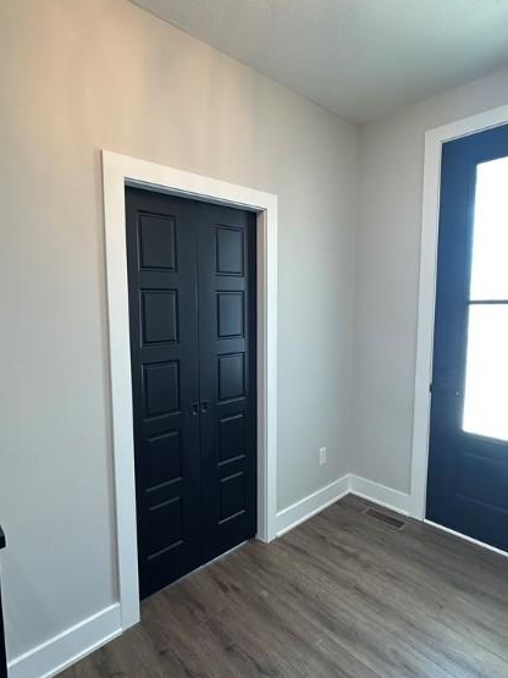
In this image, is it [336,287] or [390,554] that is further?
[336,287]

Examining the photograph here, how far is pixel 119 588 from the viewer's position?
162cm

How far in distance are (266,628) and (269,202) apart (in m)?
2.14

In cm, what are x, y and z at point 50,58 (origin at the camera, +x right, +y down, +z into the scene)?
(-75, -103, 131)

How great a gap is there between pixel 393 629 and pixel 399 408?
131cm

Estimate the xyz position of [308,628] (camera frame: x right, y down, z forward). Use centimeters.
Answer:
(24, 131, 170)

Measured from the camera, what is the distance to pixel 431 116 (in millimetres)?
2400

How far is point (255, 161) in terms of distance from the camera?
6.77 ft

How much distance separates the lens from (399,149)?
8.40 feet

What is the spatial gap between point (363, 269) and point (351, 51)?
1.33m

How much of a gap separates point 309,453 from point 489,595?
1.14m

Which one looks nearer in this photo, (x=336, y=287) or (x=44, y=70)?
(x=44, y=70)

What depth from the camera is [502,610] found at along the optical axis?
186cm

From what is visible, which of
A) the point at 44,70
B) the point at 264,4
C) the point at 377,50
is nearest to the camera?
the point at 44,70

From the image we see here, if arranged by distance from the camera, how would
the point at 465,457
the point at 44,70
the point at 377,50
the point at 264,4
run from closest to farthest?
the point at 44,70
the point at 264,4
the point at 377,50
the point at 465,457

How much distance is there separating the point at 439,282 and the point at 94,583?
2484 mm

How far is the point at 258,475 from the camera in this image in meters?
2.31

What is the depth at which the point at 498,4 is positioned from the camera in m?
1.65

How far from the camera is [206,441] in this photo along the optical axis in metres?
2.02

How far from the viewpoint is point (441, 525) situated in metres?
2.49

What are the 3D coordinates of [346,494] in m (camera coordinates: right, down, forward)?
(0.70, 1.19, 2.91)

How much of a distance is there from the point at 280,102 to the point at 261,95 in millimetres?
148

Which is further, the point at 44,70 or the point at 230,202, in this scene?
the point at 230,202
